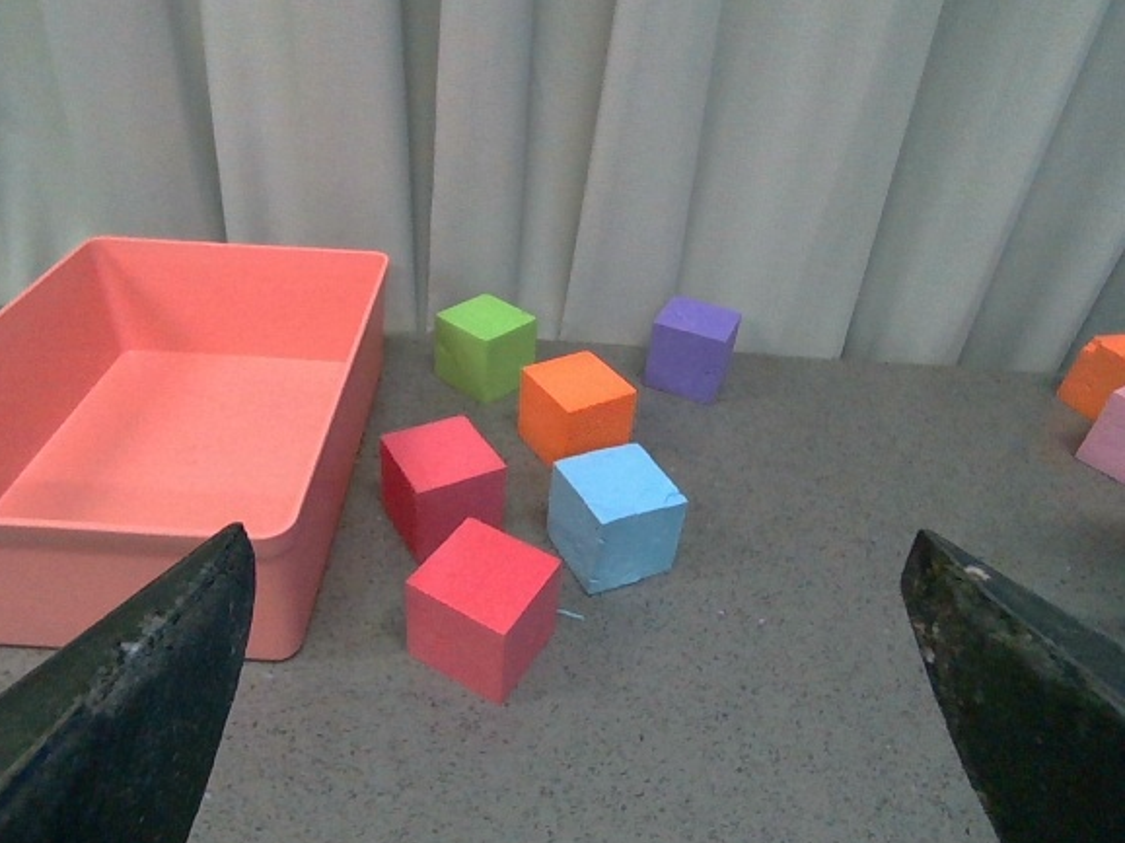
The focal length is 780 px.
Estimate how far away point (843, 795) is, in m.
0.370
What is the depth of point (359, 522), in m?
0.508
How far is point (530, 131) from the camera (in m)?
0.644
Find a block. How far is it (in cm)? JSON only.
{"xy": [483, 596], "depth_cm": 38.5}
